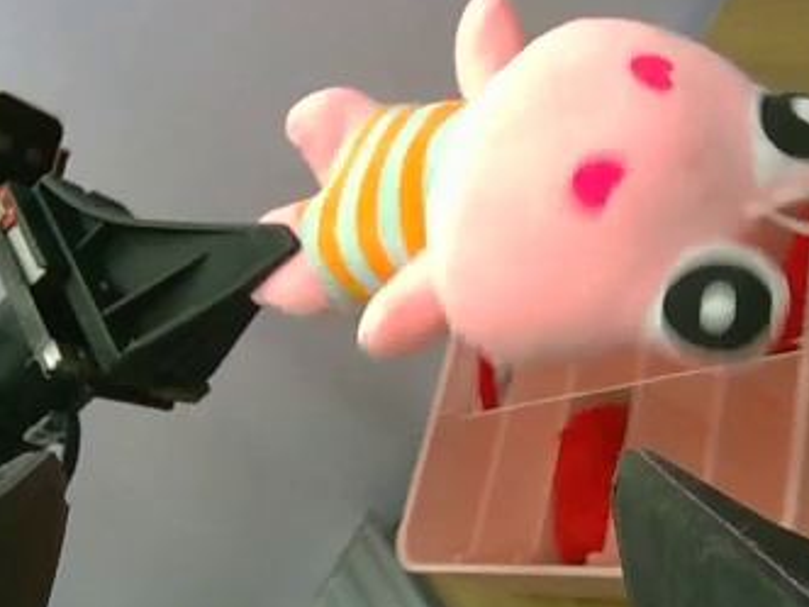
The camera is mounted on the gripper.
The lateral move that lines the hand up with the pink tray at (798,442) is 196mm to the right.
The lateral move that lines the hand up with the pink toy at (461,215) is 33mm to the right.
Looking down the gripper's axis, the fingertips are behind the pink tray at (798,442) by 158mm.
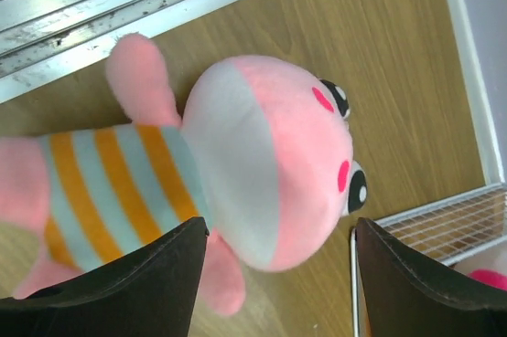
The lateral move that lines the hand up with the pink toy at (254,160) is 12mm to the left.
Looking down the gripper's axis, the fingertips are behind the pink toy at (254,160) by 33mm.
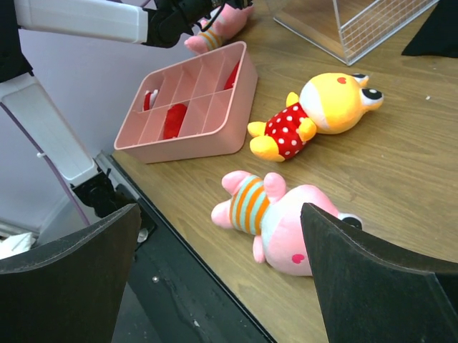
The lateral move that lines the hand up with the garment at (282,128) is 88mm to the right.
Looking down the gripper's axis, the fingertips are behind the yellow toy at (333,101) by 247mm.
